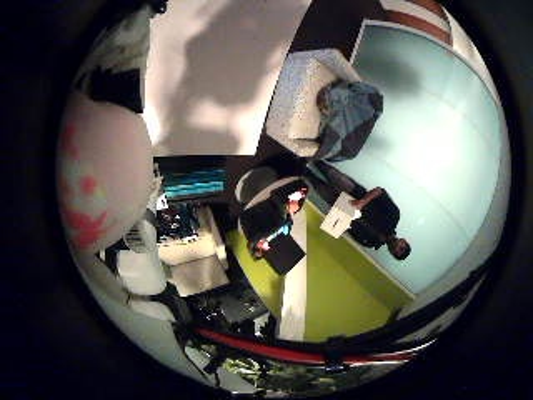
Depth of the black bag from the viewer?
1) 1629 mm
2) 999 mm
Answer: 2)
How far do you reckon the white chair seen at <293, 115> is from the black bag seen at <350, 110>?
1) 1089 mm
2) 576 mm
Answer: 2)
